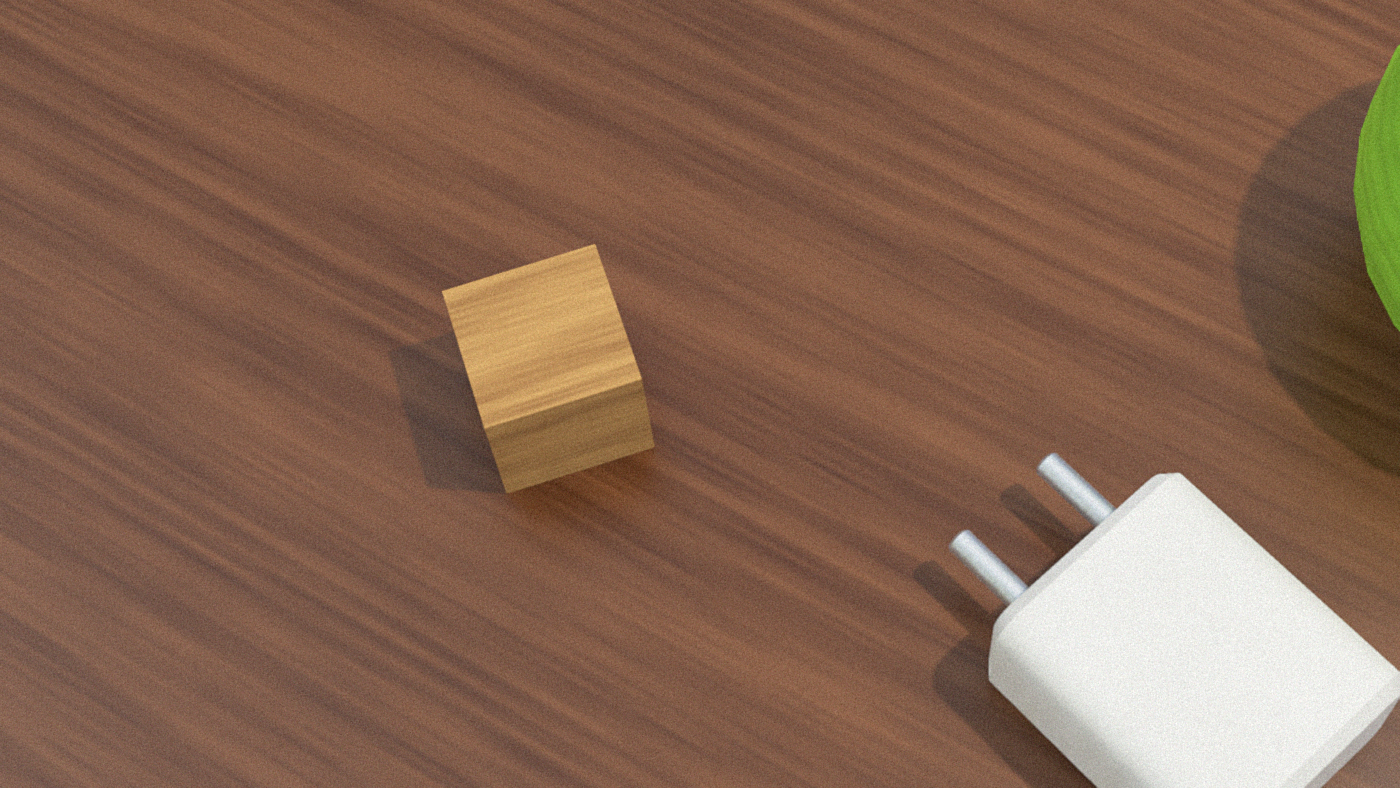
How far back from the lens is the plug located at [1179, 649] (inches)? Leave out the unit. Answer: 13.3
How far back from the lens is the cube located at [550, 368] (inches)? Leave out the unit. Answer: 14.4
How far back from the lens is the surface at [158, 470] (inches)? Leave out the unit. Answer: 15.3
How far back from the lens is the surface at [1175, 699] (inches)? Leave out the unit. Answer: 13.2
